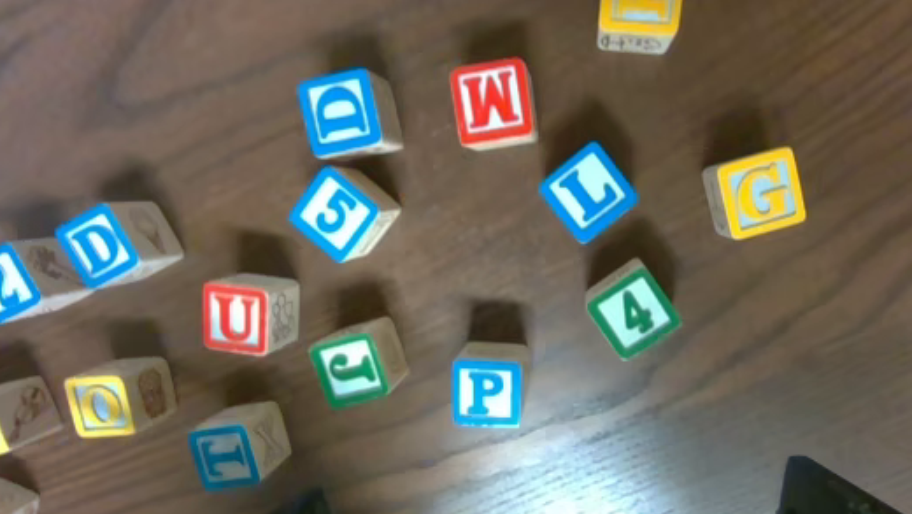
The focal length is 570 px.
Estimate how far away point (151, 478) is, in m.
0.306
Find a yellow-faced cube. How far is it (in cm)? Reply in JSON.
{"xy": [121, 393], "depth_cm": 26.4}
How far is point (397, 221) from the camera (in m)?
0.268
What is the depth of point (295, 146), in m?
0.264
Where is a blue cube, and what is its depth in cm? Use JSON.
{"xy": [586, 190], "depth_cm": 22.9}
